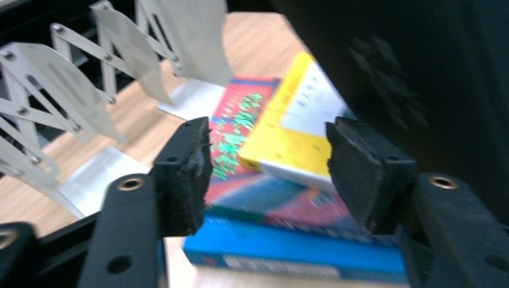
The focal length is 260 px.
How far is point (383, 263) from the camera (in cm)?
17.0
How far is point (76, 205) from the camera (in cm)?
30.1
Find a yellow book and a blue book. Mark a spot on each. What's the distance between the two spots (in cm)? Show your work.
Yellow book: at (285, 150), depth ≈ 21.3 cm
Blue book: at (232, 244), depth ≈ 20.0 cm
Offset in the image plane ≈ 8.3 cm
Depth offset = 21.3 - 20.0 = 1.3 cm
Total distance = √(offset in the image plane² + depth offset²) = √(8.3² + 1.3²) = 8.4 cm
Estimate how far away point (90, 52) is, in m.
0.33
